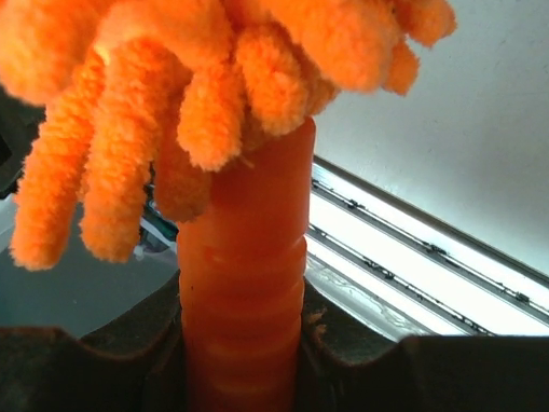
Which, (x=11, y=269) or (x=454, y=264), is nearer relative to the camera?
(x=454, y=264)

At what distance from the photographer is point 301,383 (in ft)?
0.266

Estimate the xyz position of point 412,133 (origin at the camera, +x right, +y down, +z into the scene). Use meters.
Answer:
(0.084, -0.045, 0.269)

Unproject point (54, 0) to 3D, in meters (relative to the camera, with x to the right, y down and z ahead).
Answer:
(-0.025, -0.023, 0.047)

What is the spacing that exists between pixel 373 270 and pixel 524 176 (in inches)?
4.13

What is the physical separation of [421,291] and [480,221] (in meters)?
0.057

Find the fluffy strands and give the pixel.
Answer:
(184, 50)

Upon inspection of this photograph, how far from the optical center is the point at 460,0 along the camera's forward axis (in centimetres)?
24.8

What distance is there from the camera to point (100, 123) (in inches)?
2.33

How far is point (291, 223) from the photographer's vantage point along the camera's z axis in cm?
7.7

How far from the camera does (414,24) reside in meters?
0.073

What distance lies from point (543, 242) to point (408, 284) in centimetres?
7.9

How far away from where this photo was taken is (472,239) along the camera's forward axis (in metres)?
0.261

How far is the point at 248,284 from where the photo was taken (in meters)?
0.077

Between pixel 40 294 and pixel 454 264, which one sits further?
pixel 40 294

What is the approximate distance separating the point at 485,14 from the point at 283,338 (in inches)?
9.31

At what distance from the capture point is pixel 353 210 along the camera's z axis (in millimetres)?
294

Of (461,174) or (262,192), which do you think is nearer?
(262,192)
